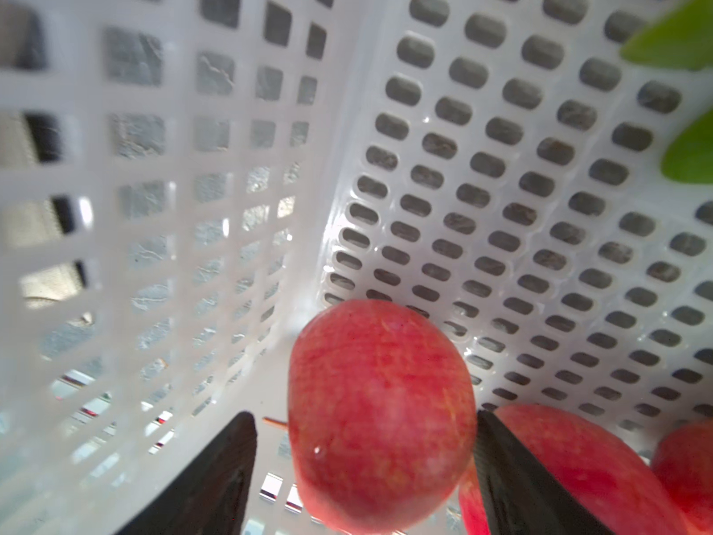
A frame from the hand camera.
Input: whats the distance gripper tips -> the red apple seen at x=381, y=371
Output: ~1.3 in
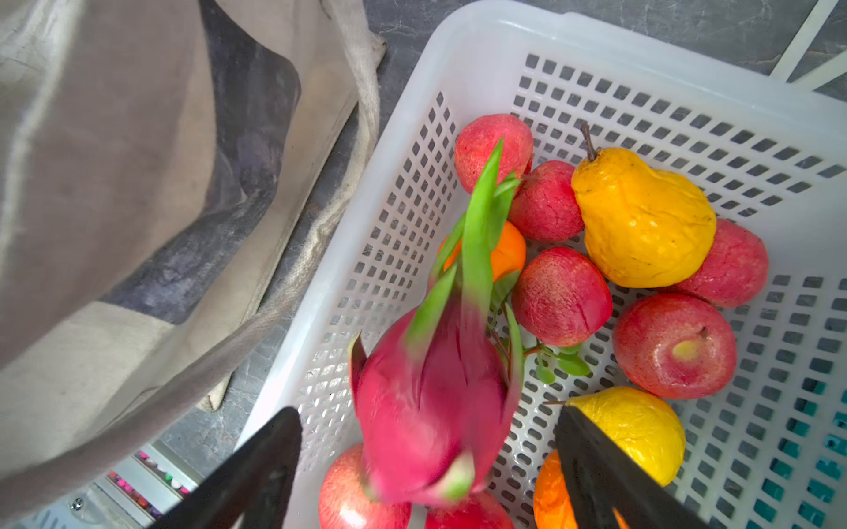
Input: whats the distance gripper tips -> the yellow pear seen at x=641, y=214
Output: ~6.0 in
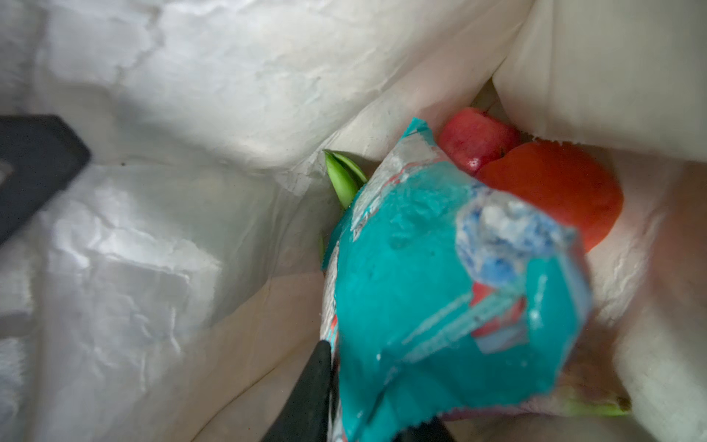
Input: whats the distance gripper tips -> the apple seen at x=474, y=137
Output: ~5.3 in
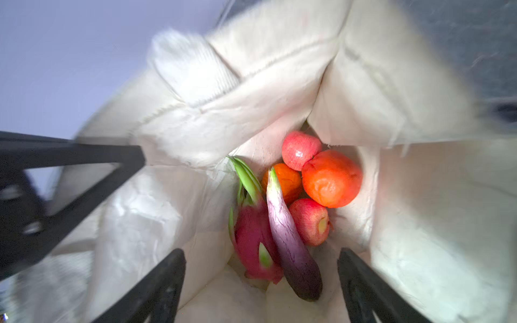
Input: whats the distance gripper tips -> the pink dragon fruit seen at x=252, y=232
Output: ~6.7 in
